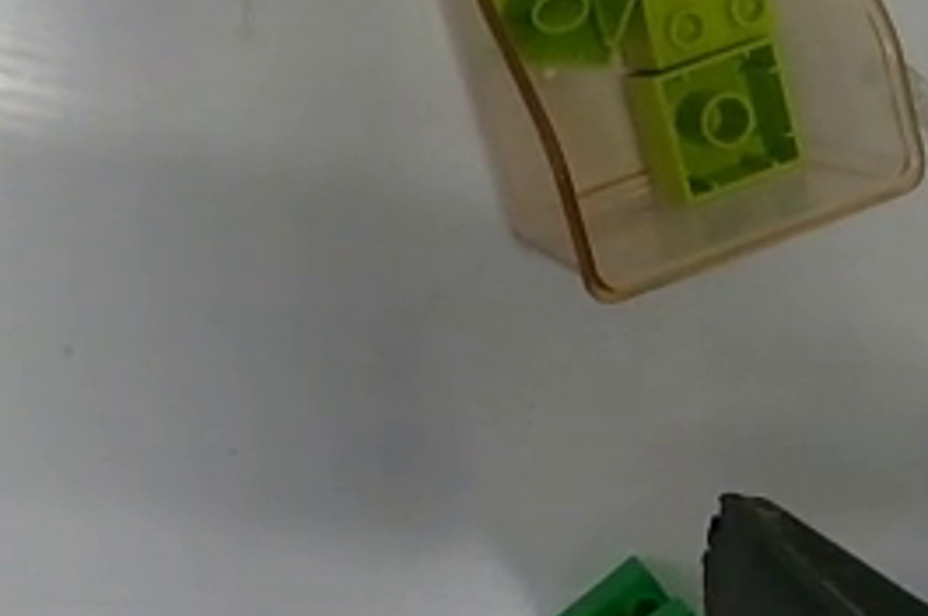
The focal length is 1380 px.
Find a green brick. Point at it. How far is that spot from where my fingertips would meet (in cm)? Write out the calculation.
Where the fingertips would meet: pixel (308, 527), depth ≈ 14.9 cm
Green brick: pixel (709, 117), depth ≈ 33.3 cm
Ahead = object depth − fingertip depth = 33.3 − 14.9 = 18.4 cm
Right of the fingertips ≈ 8.9 cm
Down from the fingertips ≈ -7.9 cm
Straight-line distance = √(ahead² + right² + down²) = √(18.4² + 8.9² + (-7.9)²) = 21.9 cm
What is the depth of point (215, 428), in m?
0.345
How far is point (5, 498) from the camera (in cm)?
33.9
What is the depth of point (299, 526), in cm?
35.5
